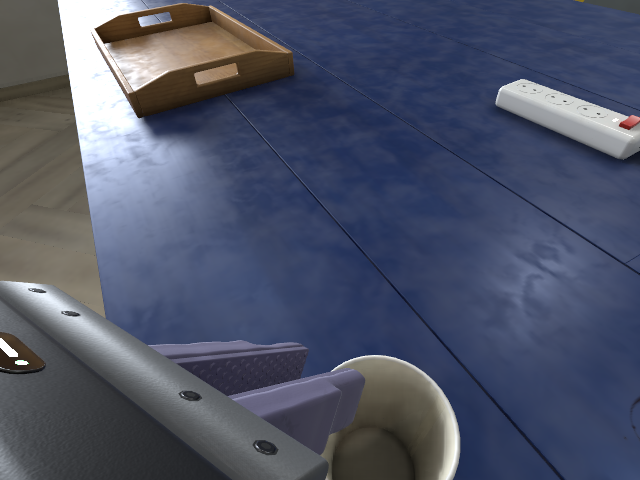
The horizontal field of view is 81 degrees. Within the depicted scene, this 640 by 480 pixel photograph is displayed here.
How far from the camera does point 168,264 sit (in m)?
0.406

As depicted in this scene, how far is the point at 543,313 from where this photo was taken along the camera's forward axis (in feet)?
1.121

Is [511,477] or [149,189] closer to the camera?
[511,477]

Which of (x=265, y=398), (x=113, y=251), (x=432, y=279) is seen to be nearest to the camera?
(x=265, y=398)

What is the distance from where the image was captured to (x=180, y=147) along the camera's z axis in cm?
58.0

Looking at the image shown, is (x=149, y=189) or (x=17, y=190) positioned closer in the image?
(x=149, y=189)

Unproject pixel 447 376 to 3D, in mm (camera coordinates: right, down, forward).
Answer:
(103, 110, 304)

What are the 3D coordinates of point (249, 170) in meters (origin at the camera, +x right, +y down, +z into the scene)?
(-0.098, -0.097, 0.526)

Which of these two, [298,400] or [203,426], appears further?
[298,400]

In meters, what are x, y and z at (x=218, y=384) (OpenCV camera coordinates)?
(-0.038, 0.055, 0.143)

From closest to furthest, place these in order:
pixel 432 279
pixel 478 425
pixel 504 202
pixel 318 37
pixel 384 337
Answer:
pixel 478 425 < pixel 384 337 < pixel 432 279 < pixel 504 202 < pixel 318 37

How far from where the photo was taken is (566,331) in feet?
1.075

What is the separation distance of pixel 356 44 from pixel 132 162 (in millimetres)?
588

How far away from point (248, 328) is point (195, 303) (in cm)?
6.3

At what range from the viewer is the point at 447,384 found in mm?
300

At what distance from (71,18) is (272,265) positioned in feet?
4.130

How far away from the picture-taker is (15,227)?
1631mm

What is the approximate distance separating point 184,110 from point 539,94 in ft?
1.911

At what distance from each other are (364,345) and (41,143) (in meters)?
2.521

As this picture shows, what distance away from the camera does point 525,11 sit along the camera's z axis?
0.996m

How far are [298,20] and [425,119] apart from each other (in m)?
0.631

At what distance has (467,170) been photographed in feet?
1.650

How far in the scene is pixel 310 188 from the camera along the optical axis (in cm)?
49.0
